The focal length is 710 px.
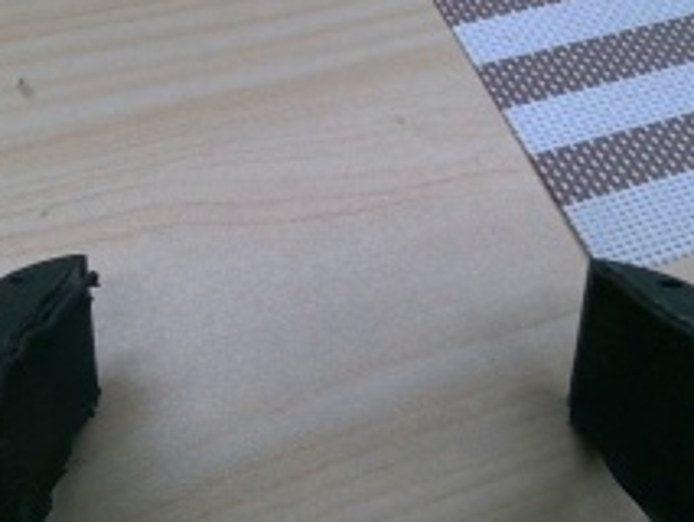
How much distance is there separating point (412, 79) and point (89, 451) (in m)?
0.089

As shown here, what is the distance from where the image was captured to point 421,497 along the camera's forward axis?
0.326ft

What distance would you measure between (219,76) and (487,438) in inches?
3.20

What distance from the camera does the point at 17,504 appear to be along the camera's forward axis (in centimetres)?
6.7

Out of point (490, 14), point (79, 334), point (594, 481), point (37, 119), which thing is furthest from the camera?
point (490, 14)

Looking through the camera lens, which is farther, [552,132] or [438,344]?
[552,132]

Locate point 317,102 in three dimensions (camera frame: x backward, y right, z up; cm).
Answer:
(-13.3, -0.6, 3.0)

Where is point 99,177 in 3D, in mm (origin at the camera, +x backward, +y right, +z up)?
(-121, -43, 15)

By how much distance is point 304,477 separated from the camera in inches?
3.89

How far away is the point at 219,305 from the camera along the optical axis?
111mm

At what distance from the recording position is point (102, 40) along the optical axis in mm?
137

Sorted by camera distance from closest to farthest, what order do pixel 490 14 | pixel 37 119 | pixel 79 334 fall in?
pixel 79 334
pixel 37 119
pixel 490 14

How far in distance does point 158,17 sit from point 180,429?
85mm

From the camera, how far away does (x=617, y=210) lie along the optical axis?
0.414 ft

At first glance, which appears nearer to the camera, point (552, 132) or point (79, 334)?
point (79, 334)

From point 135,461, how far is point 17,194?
0.172 feet

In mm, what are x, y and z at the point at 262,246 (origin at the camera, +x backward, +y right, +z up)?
(-117, -14, 2)

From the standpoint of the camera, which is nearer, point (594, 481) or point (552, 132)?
point (594, 481)

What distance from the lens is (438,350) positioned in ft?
0.363

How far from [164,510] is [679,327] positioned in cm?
6.8

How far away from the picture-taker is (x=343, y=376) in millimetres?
107

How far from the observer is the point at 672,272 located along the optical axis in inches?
4.77

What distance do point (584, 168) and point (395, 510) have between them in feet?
0.229
